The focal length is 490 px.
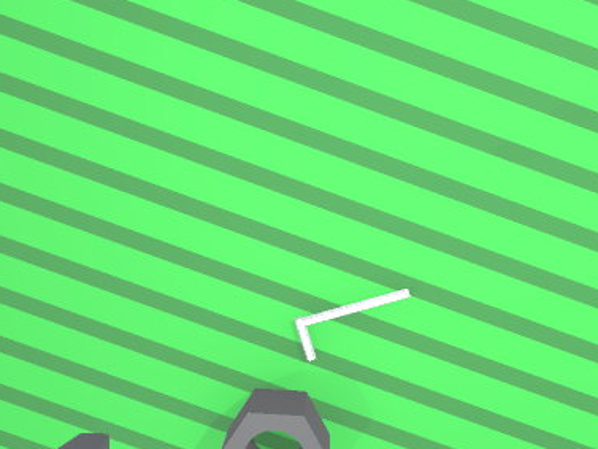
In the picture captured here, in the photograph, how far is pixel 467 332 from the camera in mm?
202

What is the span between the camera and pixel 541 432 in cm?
20.7

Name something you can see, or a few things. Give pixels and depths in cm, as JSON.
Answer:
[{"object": "hex key", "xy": [340, 313], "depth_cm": 20.0}]

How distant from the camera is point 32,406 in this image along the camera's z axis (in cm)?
21.8

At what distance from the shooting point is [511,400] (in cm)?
20.5

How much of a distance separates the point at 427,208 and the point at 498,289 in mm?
45

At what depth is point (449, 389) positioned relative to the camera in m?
0.206

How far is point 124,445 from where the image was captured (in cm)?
21.9

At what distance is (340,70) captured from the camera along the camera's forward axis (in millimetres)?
190

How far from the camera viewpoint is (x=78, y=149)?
0.200 m

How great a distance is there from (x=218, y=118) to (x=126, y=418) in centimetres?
13.8

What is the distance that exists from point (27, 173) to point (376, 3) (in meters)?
0.157

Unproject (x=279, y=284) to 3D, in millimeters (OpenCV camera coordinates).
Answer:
(-8, 25, 204)

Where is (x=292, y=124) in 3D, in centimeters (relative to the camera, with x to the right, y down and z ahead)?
(-0.2, -4.0, 19.4)
